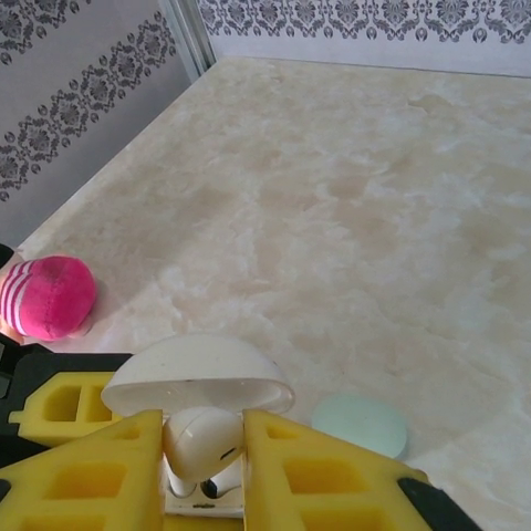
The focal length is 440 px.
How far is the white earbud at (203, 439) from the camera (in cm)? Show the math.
Real size: about 1.5 cm
Opposite edges: (196, 407), (212, 476)
Size in pixels = sqrt((212 - 196)^2 + (476 - 407)^2) = 71 px
Depth = focal length * real size / size in pixels = 440 * 1.5 / 71 = 9.3 cm
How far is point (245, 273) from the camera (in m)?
0.42
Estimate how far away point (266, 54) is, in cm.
65.6
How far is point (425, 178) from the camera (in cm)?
41.1
